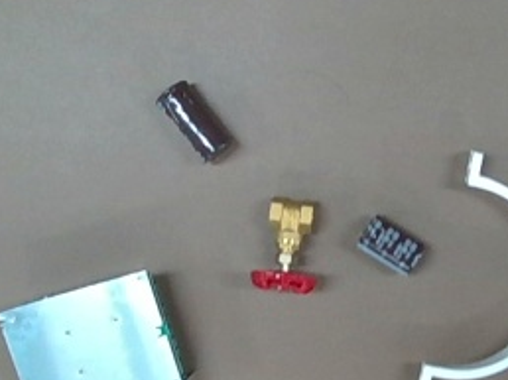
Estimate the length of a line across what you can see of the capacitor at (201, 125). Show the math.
Physical size ~ 6.7 cm
Edges: (170, 88), (227, 156)
Size in the image = sqrt((227 - 170)**2 + (156 - 88)**2) = 89 px
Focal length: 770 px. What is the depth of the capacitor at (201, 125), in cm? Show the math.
Distance from the camera = focal length * physical size / size in the image = 770 * 6.7 / 89 = 58.0 cm
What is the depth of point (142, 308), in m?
0.602
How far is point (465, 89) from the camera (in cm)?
59.7
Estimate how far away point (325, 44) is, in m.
0.598
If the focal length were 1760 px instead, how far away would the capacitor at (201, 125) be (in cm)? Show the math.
Distance from the camera = focal length * physical size / size in the image = 1760 * 6.7 / 89 = 132.5 cm
